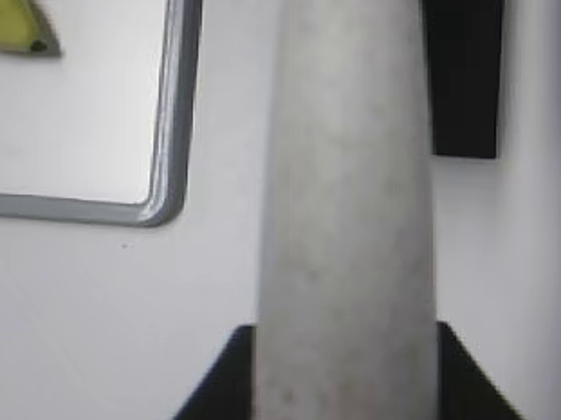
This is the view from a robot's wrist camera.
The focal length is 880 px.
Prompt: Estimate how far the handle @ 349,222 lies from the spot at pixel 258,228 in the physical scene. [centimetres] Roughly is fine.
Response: 24 cm

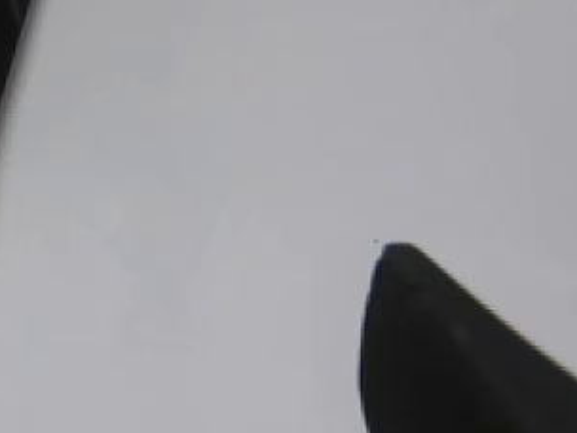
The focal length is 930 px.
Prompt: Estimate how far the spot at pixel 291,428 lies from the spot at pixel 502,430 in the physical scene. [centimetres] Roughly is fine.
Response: 29 cm

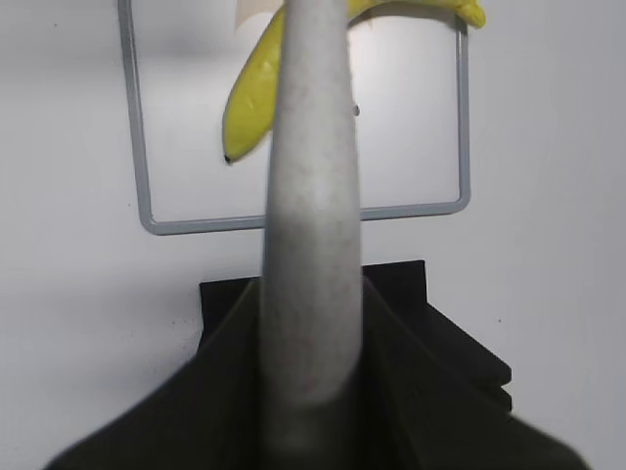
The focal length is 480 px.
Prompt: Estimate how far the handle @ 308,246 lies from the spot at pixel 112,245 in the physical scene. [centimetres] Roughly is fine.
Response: 27 cm

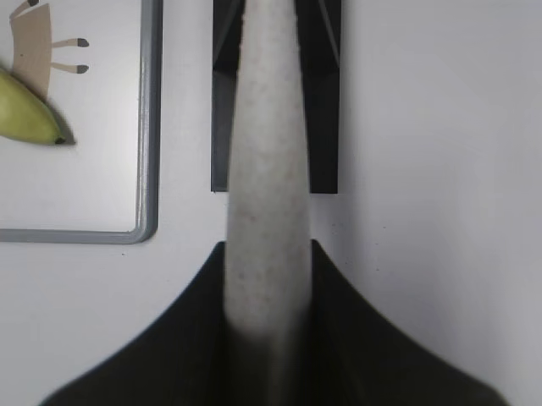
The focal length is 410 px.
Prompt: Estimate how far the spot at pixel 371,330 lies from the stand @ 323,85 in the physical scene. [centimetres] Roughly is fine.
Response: 20 cm

